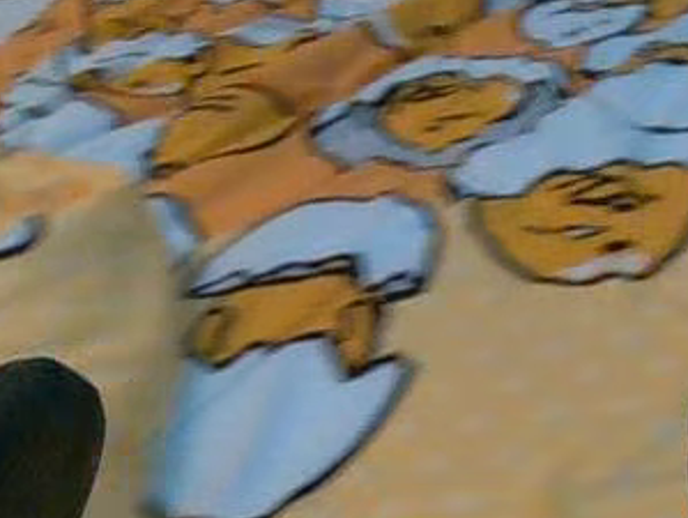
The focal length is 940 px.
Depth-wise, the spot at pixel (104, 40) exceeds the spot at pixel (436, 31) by 0.170 m.
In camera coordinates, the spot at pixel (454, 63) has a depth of 0.764 m.
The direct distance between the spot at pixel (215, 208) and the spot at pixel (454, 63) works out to 0.268 m.
